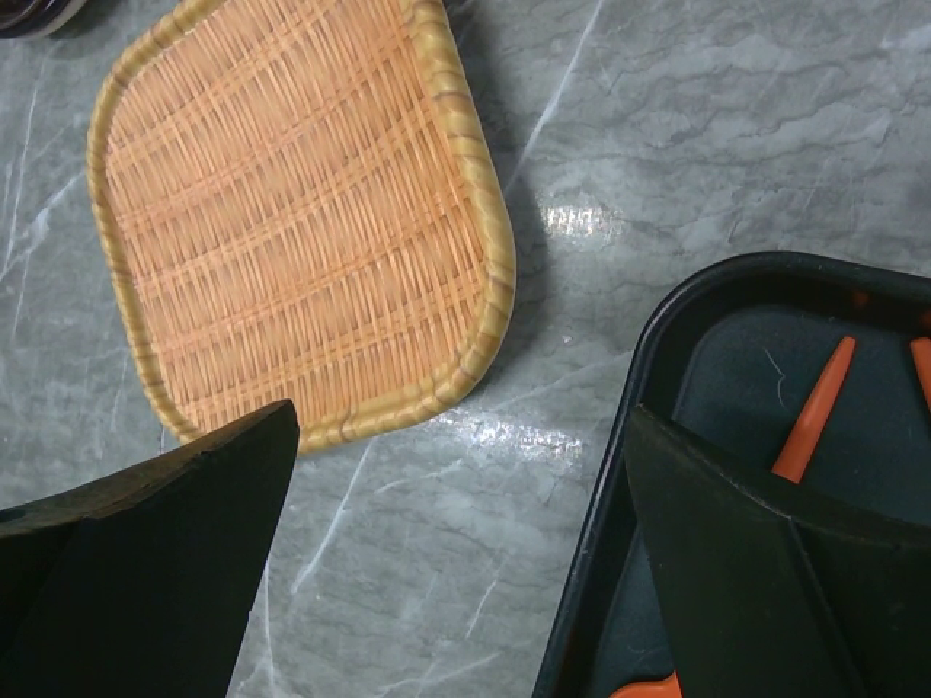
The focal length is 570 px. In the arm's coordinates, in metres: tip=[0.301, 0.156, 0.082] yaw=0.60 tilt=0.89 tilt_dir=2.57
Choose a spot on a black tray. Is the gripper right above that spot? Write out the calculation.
Black tray: pixel (732, 355)
Spot straight below the gripper: (548, 382)
Error right in the picture ≈ 0.064 m
Error up in the picture ≈ 0.013 m
Picture right, in the arm's axes = (cos(yaw), sin(yaw)) = (cos(0.60), sin(0.60)) = (0.825, 0.565)
Picture up, in the arm's axes = (-sin(yaw), cos(yaw)) = (-0.565, 0.825)
Move = error right * picture right + error up * picture up = 0.064 * (0.825, 0.565) + 0.013 * (-0.565, 0.825) = (0.045, 0.047) m
Goal = tip + move = (0.301, 0.156) + (0.045, 0.047) = (0.346, 0.203) m
Distance to move = sqrt(0.045^2 + 0.047^2) = 0.065 m
Lined up (within 0.02 m)? 0.065 >= 0.02, so no
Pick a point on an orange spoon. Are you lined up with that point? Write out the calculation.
Orange spoon: pixel (793, 458)
Spot straight below the gripper: (548, 382)
Error right in the picture ≈ 0.082 m
Error up in the picture ≈ -0.018 m
Picture right, in the arm's axes = (cos(yaw), sin(yaw)) = (cos(0.60), sin(0.60)) = (0.825, 0.565)
Picture up, in the arm's axes = (-sin(yaw), cos(yaw)) = (-0.565, 0.825)
Move = error right * picture right + error up * picture up = 0.082 * (0.825, 0.565) + (-0.018) * (-0.565, 0.825) = (0.078, 0.031) m
Goal = tip + move = (0.301, 0.156) + (0.078, 0.031) = (0.379, 0.187) m
Distance to move = sqrt(0.078^2 + 0.031^2) = 0.084 m
Lined up (within 0.02 m)? 0.084 >= 0.02, so no
